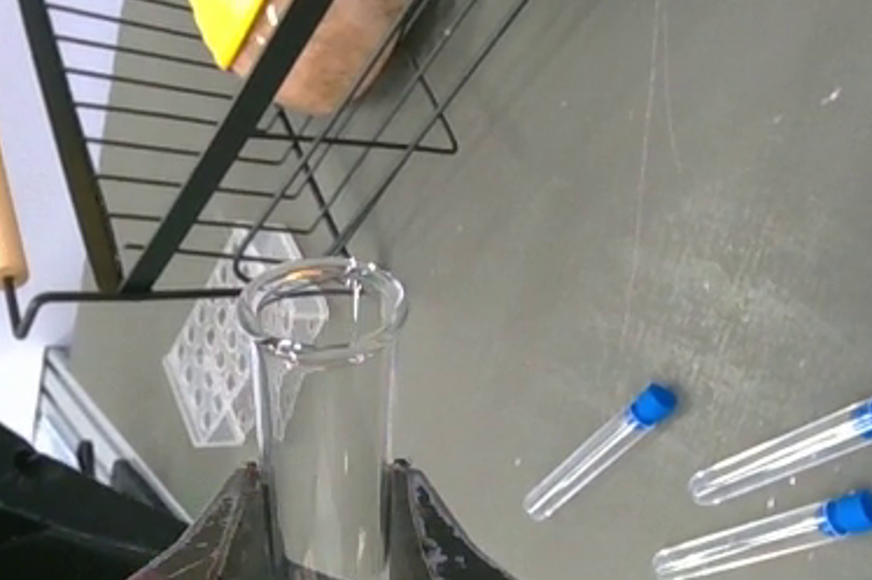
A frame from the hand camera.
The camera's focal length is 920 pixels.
<question>Is the rack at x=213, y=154 still farther away than 4 inches along the line the tool tip is pointing?
A. No
B. Yes</question>
<answer>B</answer>
<question>Left or right of the claw is the rack?
A. right
B. left</question>
<answer>B</answer>
